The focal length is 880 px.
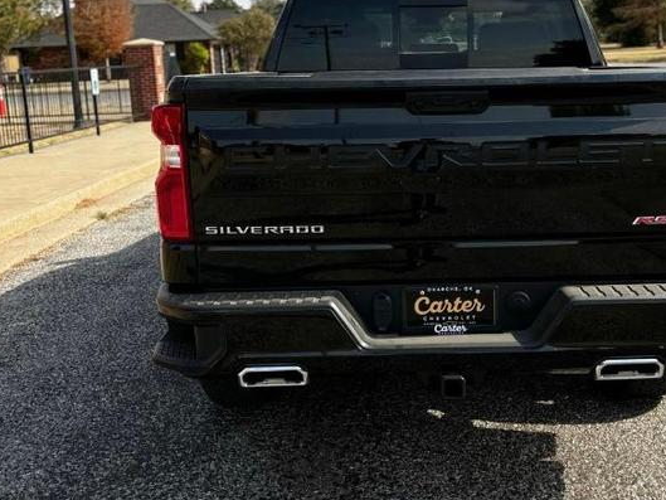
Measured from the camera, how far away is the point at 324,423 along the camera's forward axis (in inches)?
160

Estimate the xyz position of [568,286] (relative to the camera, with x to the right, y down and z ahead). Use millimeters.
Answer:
(853, 134, 3126)

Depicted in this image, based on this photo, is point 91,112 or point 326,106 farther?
point 91,112

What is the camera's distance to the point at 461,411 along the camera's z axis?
4114mm

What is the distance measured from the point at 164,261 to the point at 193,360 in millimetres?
375

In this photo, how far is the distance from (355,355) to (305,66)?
209 centimetres

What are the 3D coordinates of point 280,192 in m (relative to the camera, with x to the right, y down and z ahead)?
(-0.18, -0.20, 3.11)

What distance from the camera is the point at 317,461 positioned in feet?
12.2

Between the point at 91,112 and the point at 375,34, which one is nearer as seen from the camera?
the point at 375,34

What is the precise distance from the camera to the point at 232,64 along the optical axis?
6647 centimetres

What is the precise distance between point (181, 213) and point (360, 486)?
49.8 inches

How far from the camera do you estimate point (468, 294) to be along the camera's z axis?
3.18 metres

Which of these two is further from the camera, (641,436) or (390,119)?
(641,436)

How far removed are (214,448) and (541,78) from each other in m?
2.09

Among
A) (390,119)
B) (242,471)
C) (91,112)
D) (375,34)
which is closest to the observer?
(390,119)

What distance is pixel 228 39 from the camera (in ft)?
219

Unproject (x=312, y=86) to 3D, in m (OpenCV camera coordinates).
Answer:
(-0.07, -0.56, 3.02)

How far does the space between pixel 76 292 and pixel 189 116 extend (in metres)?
3.85

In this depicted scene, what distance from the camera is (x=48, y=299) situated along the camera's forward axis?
21.4ft

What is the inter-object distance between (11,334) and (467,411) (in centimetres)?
310

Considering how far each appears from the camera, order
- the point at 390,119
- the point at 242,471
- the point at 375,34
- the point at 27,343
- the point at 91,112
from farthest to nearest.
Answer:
the point at 91,112 > the point at 27,343 > the point at 375,34 > the point at 242,471 > the point at 390,119

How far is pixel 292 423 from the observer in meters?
4.09

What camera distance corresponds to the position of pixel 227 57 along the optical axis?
233ft
